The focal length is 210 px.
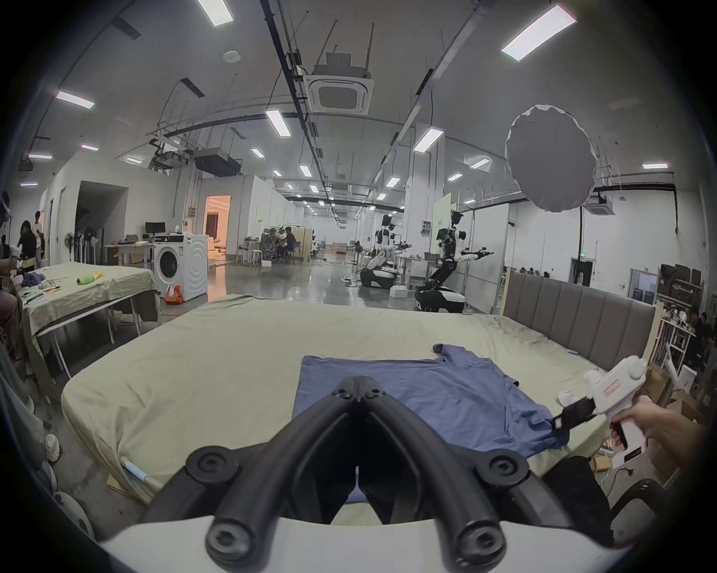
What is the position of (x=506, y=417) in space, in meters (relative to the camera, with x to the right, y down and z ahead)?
(0.363, 0.320, 0.373)

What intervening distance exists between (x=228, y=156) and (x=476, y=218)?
711.3 centimetres

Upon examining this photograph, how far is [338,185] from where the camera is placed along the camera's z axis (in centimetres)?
817.8

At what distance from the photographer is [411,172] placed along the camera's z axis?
605.2cm

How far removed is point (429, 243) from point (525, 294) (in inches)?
212.51

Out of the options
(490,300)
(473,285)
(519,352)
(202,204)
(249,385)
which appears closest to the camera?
(249,385)

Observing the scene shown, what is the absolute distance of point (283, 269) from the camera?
5679mm

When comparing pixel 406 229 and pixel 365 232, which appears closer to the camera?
pixel 406 229

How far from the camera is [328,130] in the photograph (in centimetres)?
632.8

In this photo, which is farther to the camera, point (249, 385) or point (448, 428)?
point (249, 385)

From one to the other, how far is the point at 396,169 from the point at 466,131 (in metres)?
3.009

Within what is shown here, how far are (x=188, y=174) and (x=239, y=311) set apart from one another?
25.538 feet

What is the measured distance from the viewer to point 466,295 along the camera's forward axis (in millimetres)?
3622

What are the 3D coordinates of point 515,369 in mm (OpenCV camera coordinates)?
(584, 305, 612)

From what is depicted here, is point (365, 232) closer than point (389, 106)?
No

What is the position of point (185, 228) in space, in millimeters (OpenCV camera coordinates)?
(-5971, -2037, 5562)

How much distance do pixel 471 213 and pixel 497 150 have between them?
5073mm

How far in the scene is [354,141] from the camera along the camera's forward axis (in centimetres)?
672.1

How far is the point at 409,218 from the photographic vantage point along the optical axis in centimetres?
632.9

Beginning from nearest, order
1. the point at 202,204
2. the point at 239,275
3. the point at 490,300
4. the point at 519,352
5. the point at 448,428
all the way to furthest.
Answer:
the point at 448,428, the point at 519,352, the point at 490,300, the point at 239,275, the point at 202,204

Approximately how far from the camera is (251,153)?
684.3 centimetres

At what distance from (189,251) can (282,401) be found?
2.628m

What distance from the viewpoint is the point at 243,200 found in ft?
20.529
